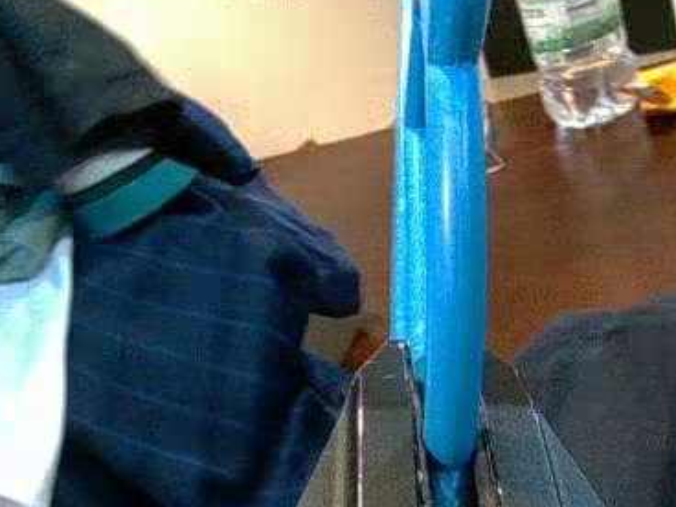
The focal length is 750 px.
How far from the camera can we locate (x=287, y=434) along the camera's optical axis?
31.4cm

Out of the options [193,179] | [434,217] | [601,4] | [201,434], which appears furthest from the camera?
[601,4]

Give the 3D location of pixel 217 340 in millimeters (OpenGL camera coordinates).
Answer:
(-48, -36, -307)

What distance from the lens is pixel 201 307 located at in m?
0.311

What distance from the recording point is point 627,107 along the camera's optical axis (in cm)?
60.5

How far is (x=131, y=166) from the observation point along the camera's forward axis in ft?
1.043

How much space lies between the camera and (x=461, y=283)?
0.231 feet

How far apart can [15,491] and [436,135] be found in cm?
21.2

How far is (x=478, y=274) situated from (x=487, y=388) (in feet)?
0.071

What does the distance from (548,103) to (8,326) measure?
49.6 cm

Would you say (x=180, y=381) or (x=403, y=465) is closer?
(x=403, y=465)

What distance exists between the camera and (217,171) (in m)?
0.374

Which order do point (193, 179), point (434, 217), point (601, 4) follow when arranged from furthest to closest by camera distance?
point (601, 4) > point (193, 179) > point (434, 217)

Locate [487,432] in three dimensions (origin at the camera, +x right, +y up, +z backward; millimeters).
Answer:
(17, -20, -80)

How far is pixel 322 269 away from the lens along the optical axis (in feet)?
1.278

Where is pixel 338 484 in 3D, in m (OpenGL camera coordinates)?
(0.000, -0.024, -0.077)

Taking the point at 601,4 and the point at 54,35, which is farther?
the point at 601,4

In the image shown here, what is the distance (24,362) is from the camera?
0.849ft

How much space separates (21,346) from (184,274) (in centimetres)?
7.4

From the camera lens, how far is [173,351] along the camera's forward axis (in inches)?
11.58

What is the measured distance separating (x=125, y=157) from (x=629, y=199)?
0.327 metres

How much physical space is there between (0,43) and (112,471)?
162mm
